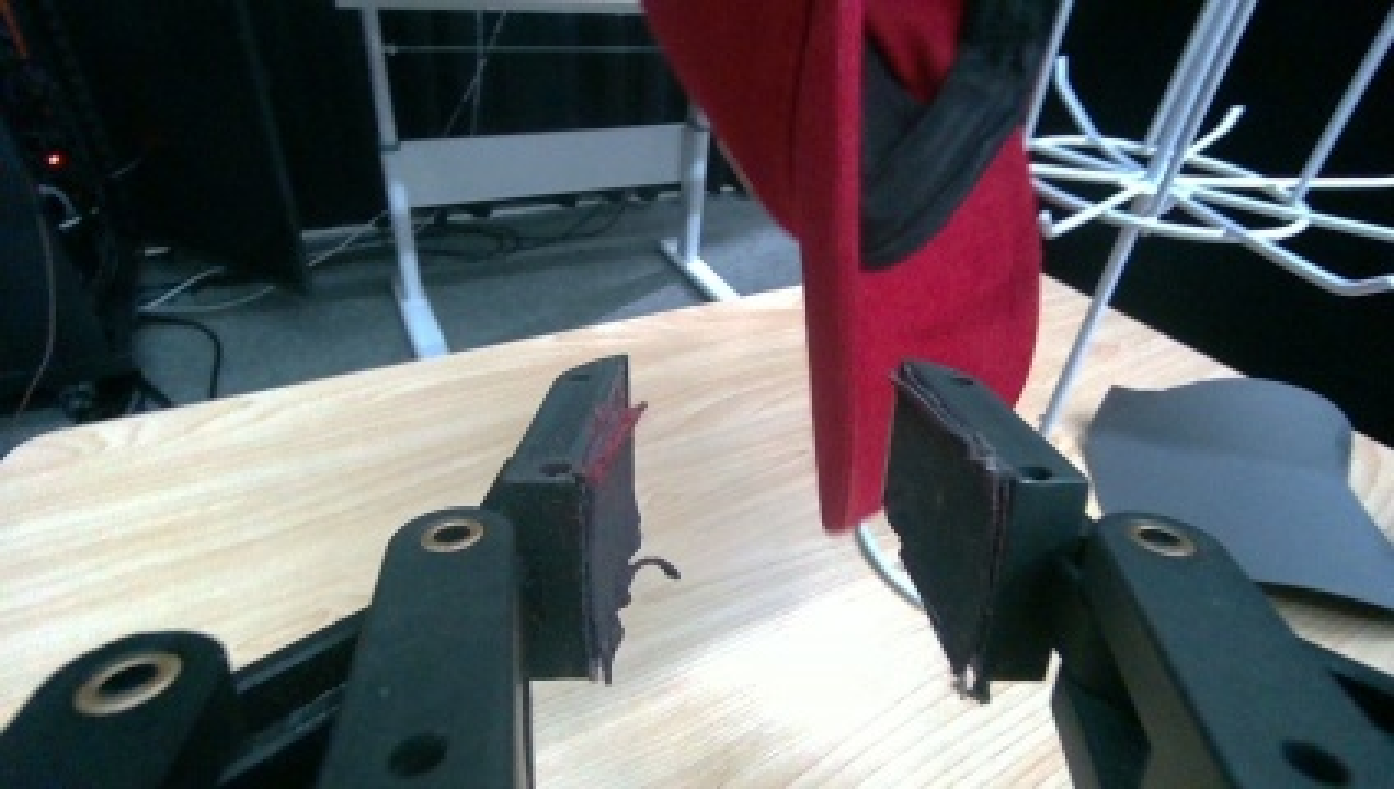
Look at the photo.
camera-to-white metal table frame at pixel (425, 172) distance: 157.8 centimeters.
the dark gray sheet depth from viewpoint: 39.9 centimeters.
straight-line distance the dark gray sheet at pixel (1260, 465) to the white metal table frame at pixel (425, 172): 158.8 centimeters.
